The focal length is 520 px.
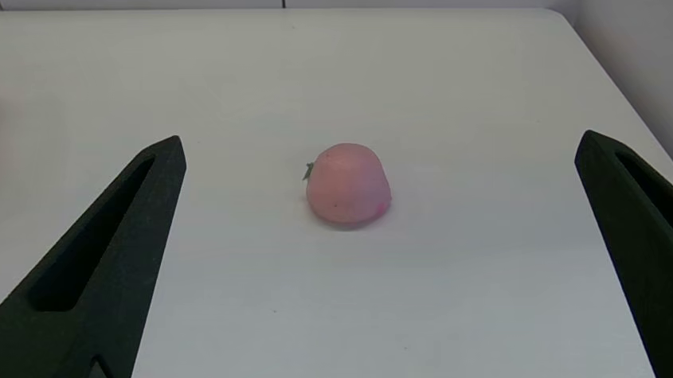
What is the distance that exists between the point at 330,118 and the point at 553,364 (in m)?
0.29

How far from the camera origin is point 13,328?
0.07m

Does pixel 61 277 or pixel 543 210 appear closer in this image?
pixel 61 277

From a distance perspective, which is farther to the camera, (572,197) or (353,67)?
(353,67)

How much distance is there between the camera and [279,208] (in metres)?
0.40

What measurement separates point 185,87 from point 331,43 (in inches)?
7.29

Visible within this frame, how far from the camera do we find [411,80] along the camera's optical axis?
0.54m

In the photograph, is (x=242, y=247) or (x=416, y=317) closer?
(x=416, y=317)

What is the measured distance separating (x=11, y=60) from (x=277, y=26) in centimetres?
32.0

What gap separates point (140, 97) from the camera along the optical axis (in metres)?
0.53

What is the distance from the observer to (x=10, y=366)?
6.7 centimetres

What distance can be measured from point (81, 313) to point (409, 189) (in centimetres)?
35.2

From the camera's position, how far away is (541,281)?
1.119ft

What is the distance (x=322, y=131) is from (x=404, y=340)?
0.735 feet

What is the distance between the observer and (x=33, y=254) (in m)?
0.37

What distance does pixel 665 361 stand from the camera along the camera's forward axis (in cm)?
8.9

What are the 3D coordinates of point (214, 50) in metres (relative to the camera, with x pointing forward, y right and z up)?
(0.606, -0.145, 0.165)

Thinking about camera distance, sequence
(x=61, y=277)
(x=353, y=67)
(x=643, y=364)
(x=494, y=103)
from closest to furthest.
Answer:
1. (x=61, y=277)
2. (x=643, y=364)
3. (x=494, y=103)
4. (x=353, y=67)

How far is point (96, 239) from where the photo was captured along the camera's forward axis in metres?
0.09

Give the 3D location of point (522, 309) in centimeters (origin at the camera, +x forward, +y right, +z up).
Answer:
(32.5, 11.7, -7.6)

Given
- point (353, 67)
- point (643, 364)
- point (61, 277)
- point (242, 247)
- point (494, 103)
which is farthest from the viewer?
point (353, 67)

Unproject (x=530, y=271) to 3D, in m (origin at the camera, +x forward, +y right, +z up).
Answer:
(0.348, 0.131, -0.055)

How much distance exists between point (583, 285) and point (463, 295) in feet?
0.26
